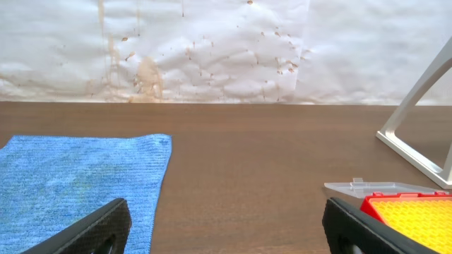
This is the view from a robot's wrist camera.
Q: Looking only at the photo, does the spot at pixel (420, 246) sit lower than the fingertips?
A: Yep.
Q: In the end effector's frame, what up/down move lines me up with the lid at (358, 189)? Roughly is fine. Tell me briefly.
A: Go 17 cm down.
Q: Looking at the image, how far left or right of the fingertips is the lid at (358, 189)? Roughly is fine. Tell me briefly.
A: 20 cm to the right, roughly.
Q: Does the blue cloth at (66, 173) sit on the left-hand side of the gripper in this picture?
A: Yep
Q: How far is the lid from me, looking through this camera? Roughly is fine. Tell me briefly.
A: Somewhere near 35 cm.
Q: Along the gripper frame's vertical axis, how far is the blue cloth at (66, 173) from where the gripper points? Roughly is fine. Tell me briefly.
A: You'd move 15 cm down.
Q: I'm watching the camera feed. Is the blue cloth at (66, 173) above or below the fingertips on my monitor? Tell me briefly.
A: In the photo, the blue cloth at (66, 173) is above the fingertips.
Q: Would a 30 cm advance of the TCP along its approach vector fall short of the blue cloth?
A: Nope
